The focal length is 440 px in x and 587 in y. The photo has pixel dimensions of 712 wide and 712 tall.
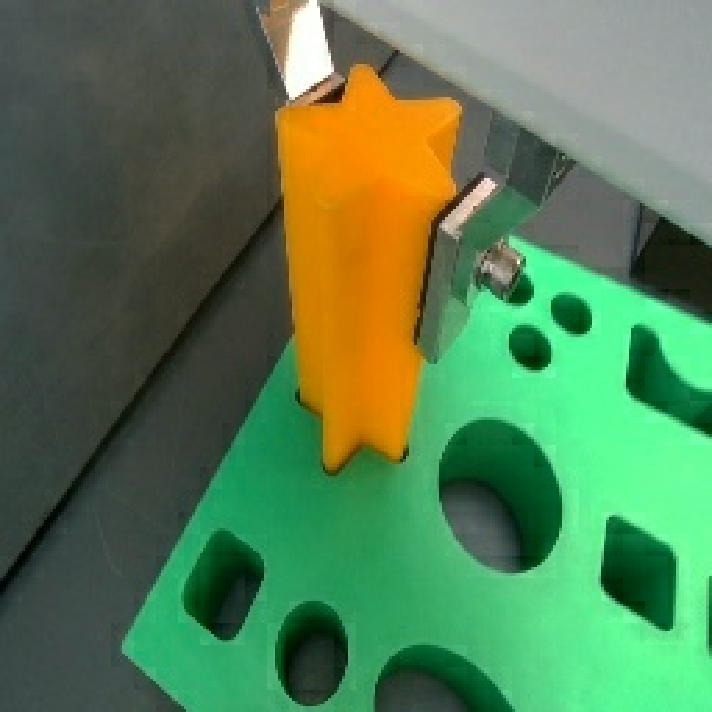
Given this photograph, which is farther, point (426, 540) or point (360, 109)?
point (426, 540)

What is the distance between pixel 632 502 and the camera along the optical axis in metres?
0.18

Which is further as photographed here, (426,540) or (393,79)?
(393,79)

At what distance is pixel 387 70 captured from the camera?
432 millimetres

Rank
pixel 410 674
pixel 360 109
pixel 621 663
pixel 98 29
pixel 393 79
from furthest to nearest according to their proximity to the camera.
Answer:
1. pixel 393 79
2. pixel 98 29
3. pixel 410 674
4. pixel 621 663
5. pixel 360 109

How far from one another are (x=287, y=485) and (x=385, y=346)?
6.4 centimetres

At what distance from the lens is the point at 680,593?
0.17 m

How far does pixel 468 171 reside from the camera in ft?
1.18

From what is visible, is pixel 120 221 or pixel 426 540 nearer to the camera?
pixel 426 540

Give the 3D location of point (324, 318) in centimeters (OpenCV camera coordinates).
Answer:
(-0.7, -1.0, 13.8)

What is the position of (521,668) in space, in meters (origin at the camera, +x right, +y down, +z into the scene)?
(0.063, 0.084, 0.157)

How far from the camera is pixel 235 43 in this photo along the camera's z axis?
1.032ft

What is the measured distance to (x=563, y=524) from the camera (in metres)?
0.18

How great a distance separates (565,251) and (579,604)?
0.21m

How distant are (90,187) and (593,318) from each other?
282 mm

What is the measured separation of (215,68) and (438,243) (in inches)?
10.11

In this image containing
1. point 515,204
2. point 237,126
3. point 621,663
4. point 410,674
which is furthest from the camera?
point 237,126

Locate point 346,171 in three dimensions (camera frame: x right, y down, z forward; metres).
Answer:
(0.000, -0.037, 0.116)

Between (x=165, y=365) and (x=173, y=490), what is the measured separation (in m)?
0.07

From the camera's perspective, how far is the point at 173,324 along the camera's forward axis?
0.27 m

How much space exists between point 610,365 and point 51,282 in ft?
0.94

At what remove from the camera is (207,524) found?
0.586 ft

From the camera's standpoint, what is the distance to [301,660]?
18.8cm
